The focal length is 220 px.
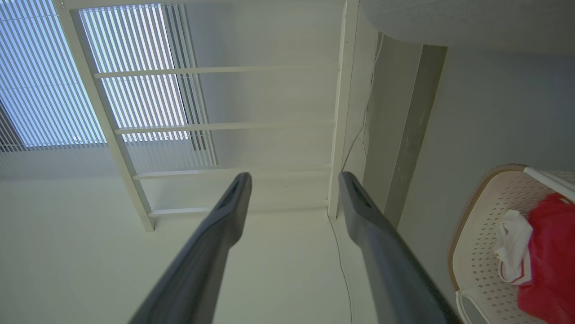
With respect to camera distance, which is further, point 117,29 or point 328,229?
point 328,229

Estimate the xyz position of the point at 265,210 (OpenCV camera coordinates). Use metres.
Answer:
(-0.100, 0.228, 1.019)

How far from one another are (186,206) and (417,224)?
3.208 feet

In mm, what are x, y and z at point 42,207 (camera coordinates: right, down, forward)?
(-1263, 237, 1066)

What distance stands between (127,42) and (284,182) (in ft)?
2.731

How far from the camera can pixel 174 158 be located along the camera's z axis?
1073mm

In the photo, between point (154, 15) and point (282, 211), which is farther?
point (282, 211)

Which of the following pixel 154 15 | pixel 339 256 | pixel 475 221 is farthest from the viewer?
pixel 339 256

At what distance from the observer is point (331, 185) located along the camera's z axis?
38.12 inches

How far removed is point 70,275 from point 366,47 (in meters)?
1.647

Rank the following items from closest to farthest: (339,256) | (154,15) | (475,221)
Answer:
(475,221) < (154,15) < (339,256)

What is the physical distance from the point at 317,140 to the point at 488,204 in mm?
771

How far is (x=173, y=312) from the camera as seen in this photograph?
1.92 inches

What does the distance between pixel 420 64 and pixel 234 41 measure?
69.5 centimetres

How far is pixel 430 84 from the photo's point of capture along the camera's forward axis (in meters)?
0.630

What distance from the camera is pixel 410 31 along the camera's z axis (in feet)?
0.926

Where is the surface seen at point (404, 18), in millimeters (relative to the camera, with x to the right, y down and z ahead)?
(148, -178, 266)

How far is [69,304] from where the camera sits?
2.960ft

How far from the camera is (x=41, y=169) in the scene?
3.703 feet

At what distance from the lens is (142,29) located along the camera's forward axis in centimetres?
74.1

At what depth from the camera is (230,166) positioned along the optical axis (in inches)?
44.13

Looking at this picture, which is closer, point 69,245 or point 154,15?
point 154,15

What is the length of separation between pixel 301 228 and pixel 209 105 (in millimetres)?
714
